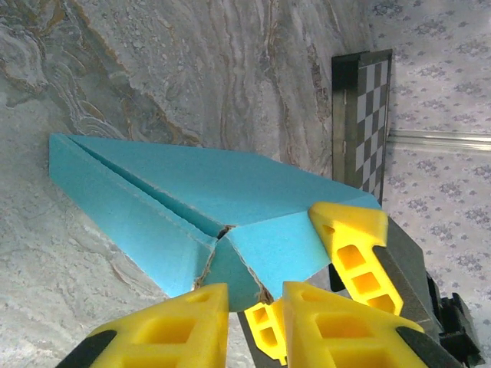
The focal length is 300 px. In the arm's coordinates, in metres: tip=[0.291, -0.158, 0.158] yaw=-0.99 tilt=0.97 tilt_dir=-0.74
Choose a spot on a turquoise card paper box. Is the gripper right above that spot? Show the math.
Turquoise card paper box: at (200, 216)
Spot straight below the gripper: (178, 265)
Offset right in the picture ~ 0.008 m
Offset up in the picture ~ 0.018 m
Picture right, in the arm's axes = (cos(yaw), sin(yaw)) = (cos(-0.99), sin(-0.99)) = (0.549, -0.836)
Picture up, in the arm's axes = (-sin(yaw), cos(yaw)) = (0.836, 0.549)
Move = offset right * picture right + offset up * picture up = 0.008 * (0.549, -0.836) + 0.018 * (0.836, 0.549) = (0.019, 0.003) m
New position = tip + move = (0.291, -0.158) + (0.019, 0.003) = (0.310, -0.155) m
Length of the move = sqrt(0.019**2 + 0.003**2) = 0.019 m
Lined up (within 0.02 m)? 0.019 < 0.02, so yes
